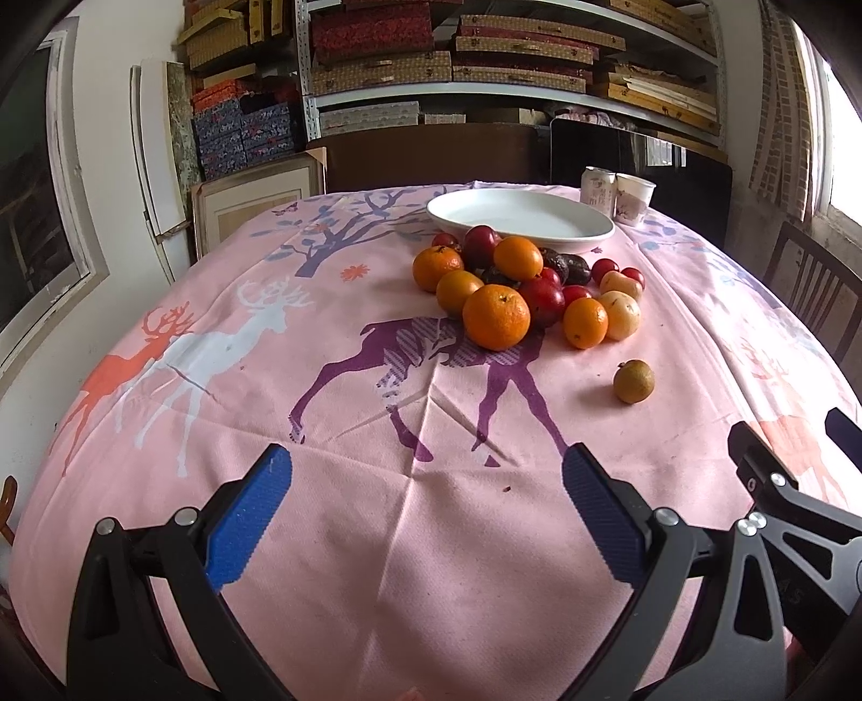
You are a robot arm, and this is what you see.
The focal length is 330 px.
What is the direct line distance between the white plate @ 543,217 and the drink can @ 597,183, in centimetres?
12.3

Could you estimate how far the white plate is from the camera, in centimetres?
46.5

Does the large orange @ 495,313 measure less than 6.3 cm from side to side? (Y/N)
Y

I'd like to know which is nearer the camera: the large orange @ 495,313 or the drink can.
large orange

